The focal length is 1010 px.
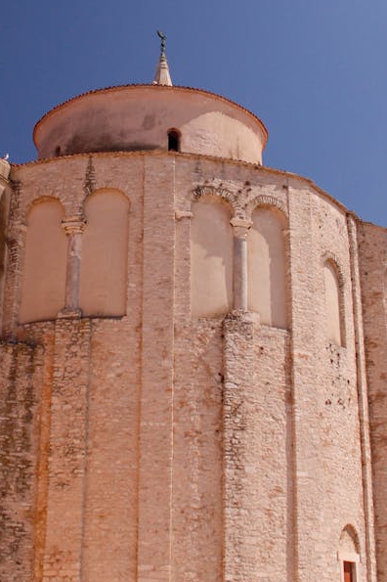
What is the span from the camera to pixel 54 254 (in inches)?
838

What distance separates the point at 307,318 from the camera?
21822mm

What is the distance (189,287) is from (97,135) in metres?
4.74

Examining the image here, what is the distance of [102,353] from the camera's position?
2018 cm

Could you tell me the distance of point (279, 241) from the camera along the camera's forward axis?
2208cm

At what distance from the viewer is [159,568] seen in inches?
747

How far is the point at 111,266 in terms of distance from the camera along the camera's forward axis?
823 inches

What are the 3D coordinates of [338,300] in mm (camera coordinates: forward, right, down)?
(23706, 3387, 218)

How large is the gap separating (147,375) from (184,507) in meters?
2.57

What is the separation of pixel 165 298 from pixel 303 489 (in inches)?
185

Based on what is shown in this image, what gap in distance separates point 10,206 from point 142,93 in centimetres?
412

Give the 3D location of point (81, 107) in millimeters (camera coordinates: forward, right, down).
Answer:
(23436, -2638, -4323)

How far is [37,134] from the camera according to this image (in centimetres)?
2488

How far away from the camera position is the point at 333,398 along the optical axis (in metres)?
22.4

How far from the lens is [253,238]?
21.8m

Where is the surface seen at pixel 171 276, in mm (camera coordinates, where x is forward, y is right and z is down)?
(20555, -448, -302)

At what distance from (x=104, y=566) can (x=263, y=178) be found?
8667mm

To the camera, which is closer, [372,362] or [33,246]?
[33,246]

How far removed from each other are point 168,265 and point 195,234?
103cm

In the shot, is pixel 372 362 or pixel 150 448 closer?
pixel 150 448
